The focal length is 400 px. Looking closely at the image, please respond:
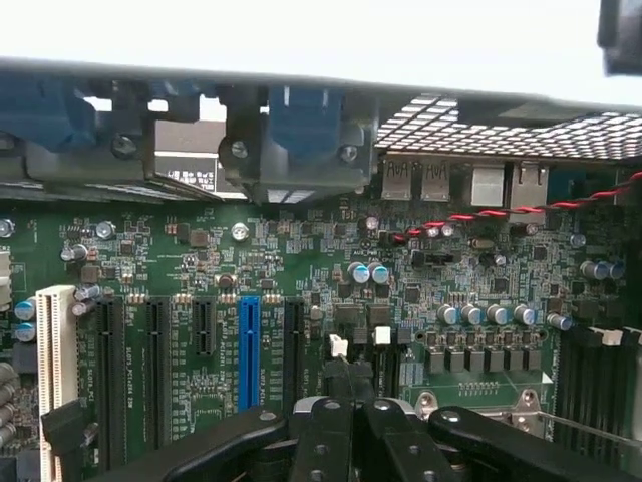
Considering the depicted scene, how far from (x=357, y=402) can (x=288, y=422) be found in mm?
24

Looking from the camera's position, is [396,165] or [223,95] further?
[396,165]

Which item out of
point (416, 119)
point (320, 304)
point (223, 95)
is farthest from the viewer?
point (320, 304)

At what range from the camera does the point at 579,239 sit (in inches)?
7.86

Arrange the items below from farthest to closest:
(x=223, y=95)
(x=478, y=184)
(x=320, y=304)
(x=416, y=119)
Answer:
(x=320, y=304)
(x=478, y=184)
(x=416, y=119)
(x=223, y=95)

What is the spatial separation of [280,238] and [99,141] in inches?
4.65

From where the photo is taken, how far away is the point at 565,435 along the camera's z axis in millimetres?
208

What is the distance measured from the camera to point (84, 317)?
0.175 metres

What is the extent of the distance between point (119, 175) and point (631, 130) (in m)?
0.134

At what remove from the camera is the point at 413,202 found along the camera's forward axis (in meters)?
0.189

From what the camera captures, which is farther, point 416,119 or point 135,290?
point 135,290

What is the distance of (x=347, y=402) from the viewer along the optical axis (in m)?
0.109

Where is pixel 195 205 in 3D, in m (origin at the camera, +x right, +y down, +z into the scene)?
(-0.056, -0.018, 0.178)

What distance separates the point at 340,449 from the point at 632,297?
0.208 metres

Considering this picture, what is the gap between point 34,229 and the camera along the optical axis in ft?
0.558

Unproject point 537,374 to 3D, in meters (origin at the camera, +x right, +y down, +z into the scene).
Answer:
(0.114, 0.067, 0.205)

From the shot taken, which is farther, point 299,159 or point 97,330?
point 97,330

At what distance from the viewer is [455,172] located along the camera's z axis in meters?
0.171

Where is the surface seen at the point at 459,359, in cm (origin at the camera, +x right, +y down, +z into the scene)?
(6.8, 5.6, 19.2)

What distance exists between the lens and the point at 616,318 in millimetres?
205

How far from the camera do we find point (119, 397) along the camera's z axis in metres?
0.177

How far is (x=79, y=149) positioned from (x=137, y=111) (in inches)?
0.46
